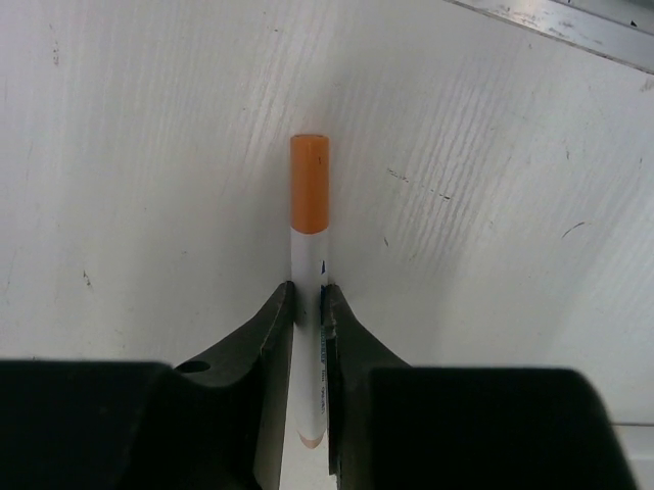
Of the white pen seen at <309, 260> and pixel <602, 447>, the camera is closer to pixel <602, 447>.
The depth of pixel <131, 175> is 5.3 inches.
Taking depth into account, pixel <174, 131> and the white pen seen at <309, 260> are 2.4 inches apart.
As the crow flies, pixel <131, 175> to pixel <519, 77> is 5.1 inches.
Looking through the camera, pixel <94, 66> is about 4.9 inches away.
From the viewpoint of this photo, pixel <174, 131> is 5.1 inches away.
